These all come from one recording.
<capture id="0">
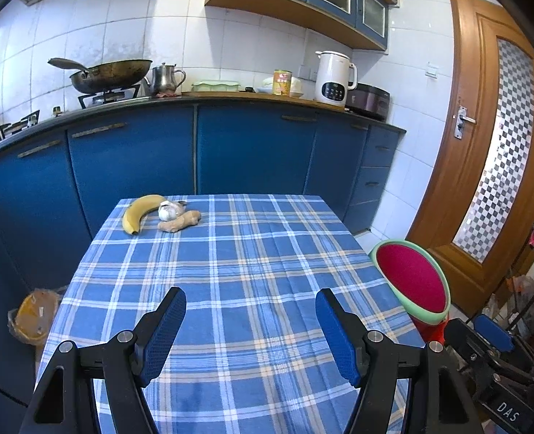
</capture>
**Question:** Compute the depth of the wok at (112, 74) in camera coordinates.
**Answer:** 48.2 cm from the camera.

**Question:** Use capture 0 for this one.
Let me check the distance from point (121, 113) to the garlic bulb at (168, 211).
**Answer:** Approximately 32.8 cm.

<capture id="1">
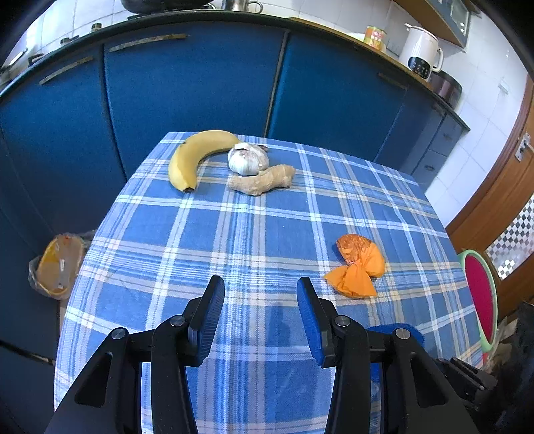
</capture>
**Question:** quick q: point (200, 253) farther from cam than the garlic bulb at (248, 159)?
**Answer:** nope

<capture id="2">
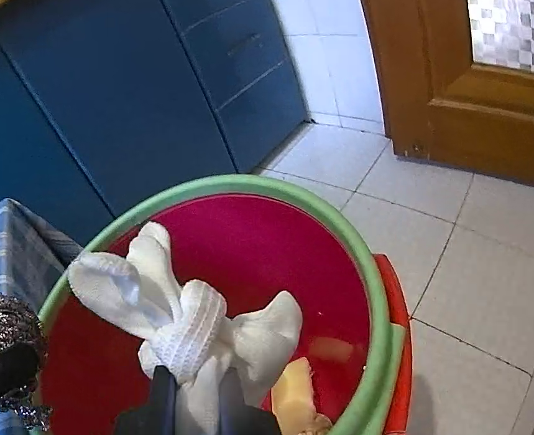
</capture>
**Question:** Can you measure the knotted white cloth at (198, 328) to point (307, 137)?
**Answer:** Estimated: 124.3 cm.

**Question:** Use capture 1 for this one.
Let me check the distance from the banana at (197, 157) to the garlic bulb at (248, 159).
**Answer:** Just about 7.0 cm.

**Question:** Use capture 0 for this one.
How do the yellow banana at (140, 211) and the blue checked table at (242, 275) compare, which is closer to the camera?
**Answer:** The nearer one is the blue checked table.

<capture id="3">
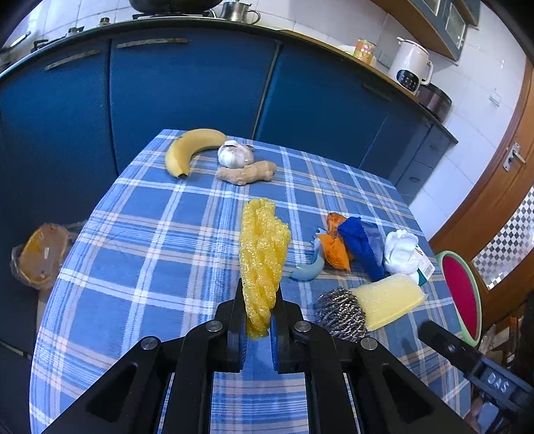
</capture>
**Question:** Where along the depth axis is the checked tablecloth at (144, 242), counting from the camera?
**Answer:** The camera is 19.1 cm from the checked tablecloth at (144, 242).

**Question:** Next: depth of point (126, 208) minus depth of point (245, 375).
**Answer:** 8.3 cm, approximately.

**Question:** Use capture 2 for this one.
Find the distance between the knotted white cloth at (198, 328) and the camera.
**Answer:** Approximately 12.4 cm.

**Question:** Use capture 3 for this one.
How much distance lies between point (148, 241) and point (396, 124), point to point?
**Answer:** It comes to 89.8 cm.

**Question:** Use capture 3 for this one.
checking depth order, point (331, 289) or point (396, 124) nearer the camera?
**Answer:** Point (331, 289) sits closer.

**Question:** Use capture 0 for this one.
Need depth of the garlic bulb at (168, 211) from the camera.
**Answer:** Close to 42.8 cm.

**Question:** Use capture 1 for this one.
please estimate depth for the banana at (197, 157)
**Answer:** I'd estimate 25.8 cm.

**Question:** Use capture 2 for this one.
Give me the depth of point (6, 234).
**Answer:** The camera is 33.9 cm from point (6, 234).

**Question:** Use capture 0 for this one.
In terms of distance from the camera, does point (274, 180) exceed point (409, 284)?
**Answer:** yep

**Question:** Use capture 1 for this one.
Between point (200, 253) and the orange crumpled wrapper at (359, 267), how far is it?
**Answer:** I get 15.8 cm.

